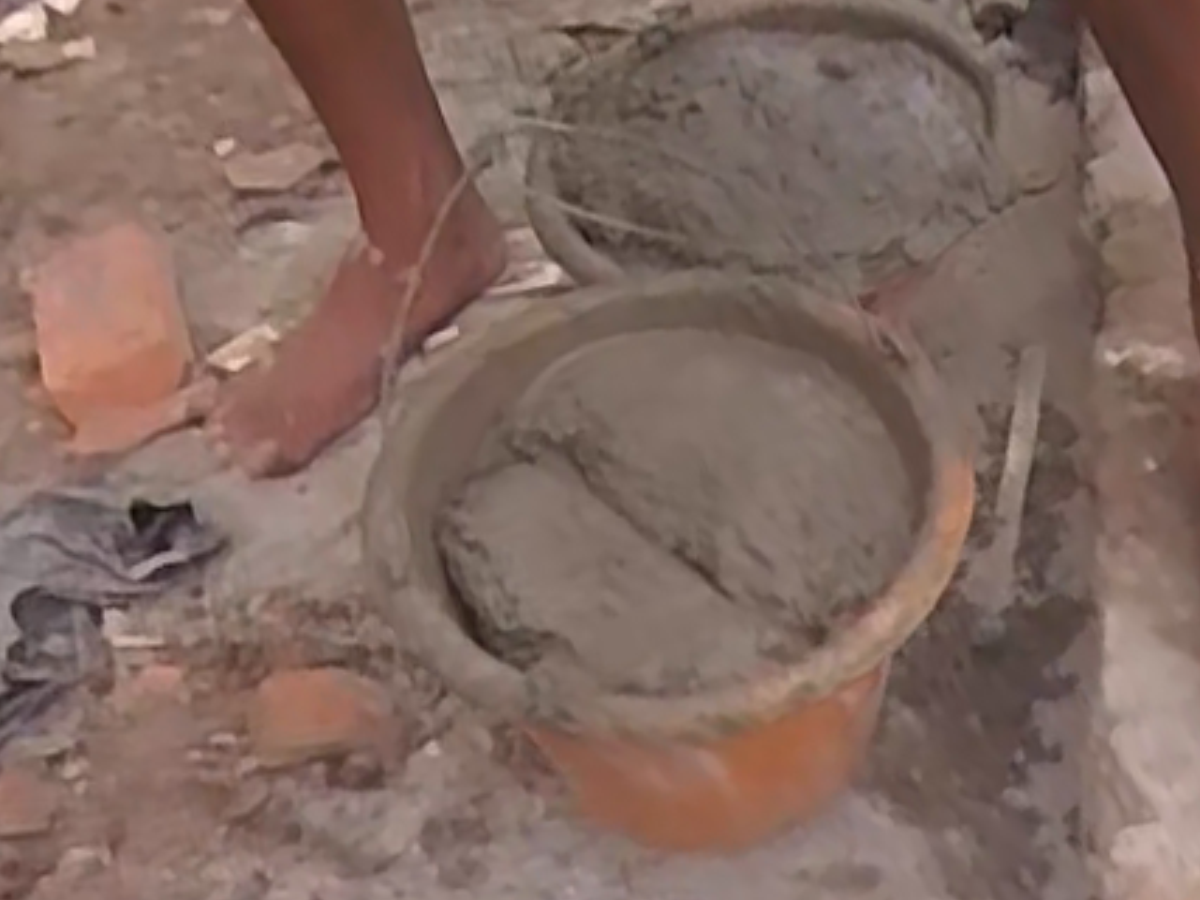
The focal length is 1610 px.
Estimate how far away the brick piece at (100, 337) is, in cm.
106.2
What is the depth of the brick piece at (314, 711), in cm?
80.6
